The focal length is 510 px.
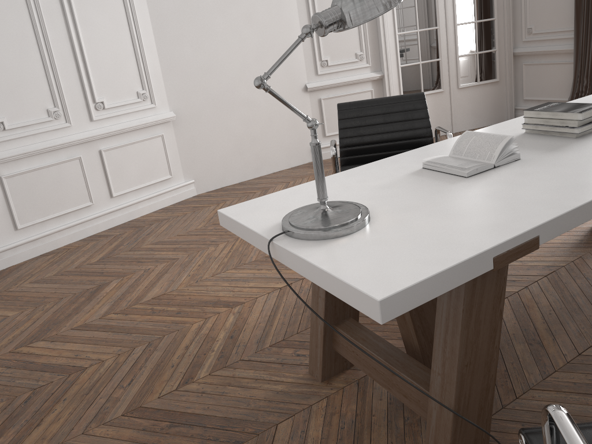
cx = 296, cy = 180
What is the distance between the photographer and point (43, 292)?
10.5 feet

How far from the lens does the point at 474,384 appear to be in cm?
143

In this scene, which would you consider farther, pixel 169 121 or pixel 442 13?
pixel 442 13

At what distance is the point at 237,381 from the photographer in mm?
2080

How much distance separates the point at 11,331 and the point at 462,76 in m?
4.87

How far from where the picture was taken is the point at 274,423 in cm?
182

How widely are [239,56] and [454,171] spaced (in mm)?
3394

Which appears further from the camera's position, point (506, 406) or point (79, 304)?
point (79, 304)

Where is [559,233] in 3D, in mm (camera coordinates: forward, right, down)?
(1380, 713, 143)

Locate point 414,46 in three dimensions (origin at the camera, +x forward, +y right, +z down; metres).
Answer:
(5.42, 1.25, -1.42)

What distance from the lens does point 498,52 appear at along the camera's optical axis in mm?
5697

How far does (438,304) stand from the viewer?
4.70 ft

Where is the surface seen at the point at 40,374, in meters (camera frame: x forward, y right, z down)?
(2.33, -1.16, 0.89)

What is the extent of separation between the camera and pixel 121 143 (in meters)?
4.27

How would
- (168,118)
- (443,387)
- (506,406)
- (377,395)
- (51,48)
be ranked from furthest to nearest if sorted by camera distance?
(168,118)
(51,48)
(377,395)
(506,406)
(443,387)

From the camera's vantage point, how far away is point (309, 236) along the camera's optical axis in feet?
4.73

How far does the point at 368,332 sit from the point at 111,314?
5.13ft

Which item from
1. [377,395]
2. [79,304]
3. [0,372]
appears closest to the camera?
[377,395]

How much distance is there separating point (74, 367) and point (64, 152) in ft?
6.80

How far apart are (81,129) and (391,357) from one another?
3.21m

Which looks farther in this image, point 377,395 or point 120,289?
point 120,289

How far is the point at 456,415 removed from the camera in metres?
1.42

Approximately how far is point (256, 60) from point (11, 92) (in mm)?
2154
